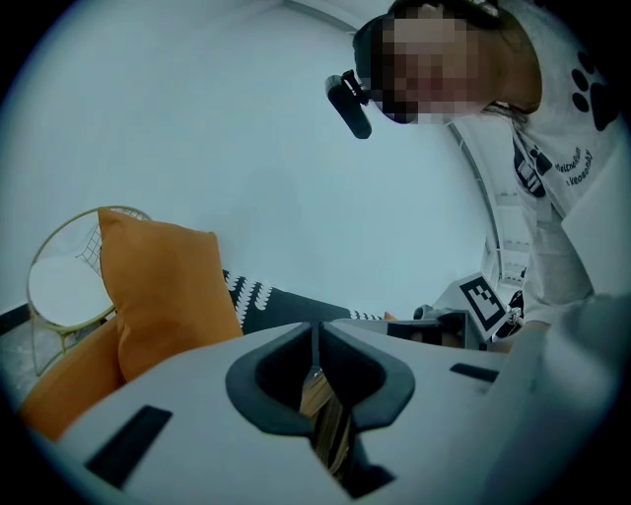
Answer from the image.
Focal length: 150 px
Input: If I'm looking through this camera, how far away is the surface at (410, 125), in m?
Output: 0.834 meters.
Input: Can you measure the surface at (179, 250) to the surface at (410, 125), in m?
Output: 1.530 meters.
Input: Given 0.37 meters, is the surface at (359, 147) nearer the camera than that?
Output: No.
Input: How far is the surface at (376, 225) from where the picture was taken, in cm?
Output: 80.0 centimeters.
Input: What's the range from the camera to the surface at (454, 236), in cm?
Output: 114.2 centimeters.
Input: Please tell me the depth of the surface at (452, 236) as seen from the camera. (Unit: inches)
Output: 44.4 inches.
